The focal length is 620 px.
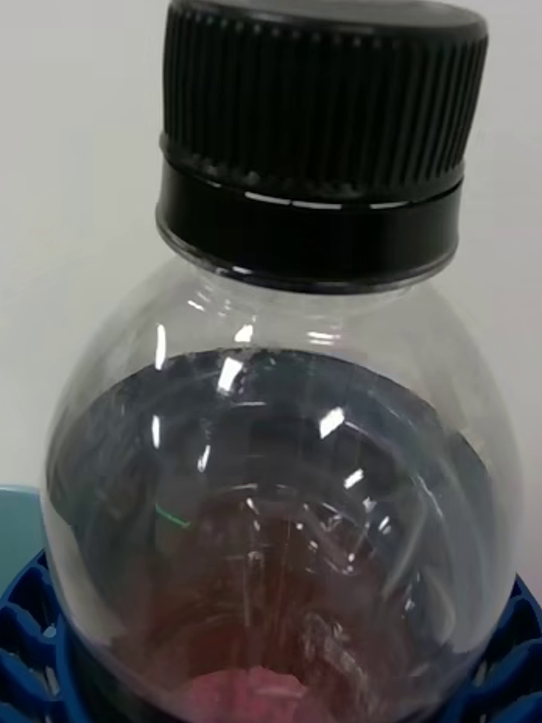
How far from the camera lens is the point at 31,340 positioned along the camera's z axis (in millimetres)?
345

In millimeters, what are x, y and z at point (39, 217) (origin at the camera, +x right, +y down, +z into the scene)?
(-117, -73, 304)

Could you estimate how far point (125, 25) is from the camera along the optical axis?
232 mm

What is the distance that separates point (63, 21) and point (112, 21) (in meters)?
0.03

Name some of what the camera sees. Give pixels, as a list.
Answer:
- hard black cap [315,117]

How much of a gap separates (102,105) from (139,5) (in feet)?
0.14

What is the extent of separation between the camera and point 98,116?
255mm

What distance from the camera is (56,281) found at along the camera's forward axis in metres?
0.31

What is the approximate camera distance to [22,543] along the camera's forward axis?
0.34 metres

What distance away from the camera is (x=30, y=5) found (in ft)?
0.86

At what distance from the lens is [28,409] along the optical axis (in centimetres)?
37.7

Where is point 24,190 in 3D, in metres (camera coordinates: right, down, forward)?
(-0.126, -0.087, 0.305)

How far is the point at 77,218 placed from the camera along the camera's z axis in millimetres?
286
